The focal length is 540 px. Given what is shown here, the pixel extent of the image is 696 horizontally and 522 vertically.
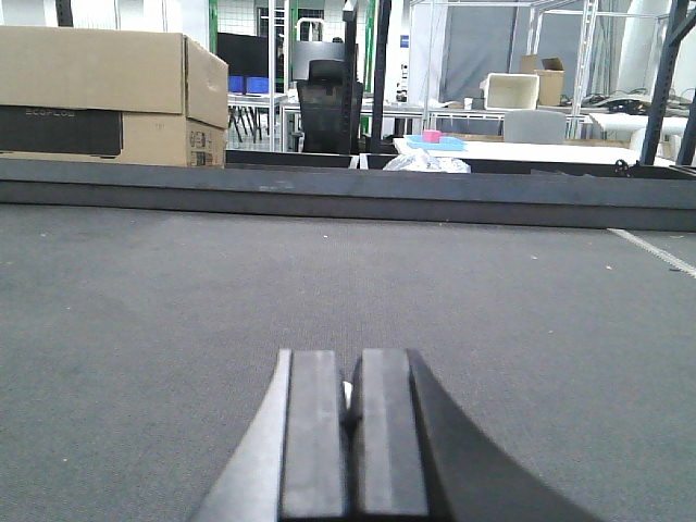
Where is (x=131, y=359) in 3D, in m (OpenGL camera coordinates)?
(-0.182, -0.097, -0.456)

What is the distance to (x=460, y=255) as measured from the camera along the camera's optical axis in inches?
29.85

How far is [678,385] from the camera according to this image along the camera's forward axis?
44.5cm

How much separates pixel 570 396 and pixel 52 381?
403 millimetres

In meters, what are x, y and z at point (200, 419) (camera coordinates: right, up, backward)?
(-0.103, -0.124, -0.383)

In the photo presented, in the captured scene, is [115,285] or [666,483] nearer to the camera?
[666,483]

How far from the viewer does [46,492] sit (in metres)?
0.313

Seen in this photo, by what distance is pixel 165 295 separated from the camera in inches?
22.97

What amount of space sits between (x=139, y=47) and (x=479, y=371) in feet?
2.423

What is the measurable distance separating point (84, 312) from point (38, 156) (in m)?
0.497

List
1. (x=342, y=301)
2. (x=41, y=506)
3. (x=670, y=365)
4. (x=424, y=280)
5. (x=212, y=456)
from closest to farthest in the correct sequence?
(x=41, y=506)
(x=212, y=456)
(x=670, y=365)
(x=342, y=301)
(x=424, y=280)

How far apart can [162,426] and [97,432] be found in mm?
42

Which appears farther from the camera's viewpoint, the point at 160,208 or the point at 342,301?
the point at 160,208

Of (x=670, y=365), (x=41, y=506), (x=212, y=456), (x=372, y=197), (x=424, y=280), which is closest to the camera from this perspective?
(x=41, y=506)

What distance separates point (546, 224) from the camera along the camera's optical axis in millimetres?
927

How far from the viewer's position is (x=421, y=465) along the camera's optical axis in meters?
0.081

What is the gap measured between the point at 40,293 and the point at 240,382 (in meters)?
0.288

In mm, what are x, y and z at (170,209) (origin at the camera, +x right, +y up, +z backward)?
(-300, 60, -919)

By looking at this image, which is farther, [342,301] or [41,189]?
[41,189]

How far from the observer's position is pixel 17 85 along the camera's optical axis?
0.884 meters

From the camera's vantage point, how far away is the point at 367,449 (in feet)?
0.276

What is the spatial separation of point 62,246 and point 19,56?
1.225 ft

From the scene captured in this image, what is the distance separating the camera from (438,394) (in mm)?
99
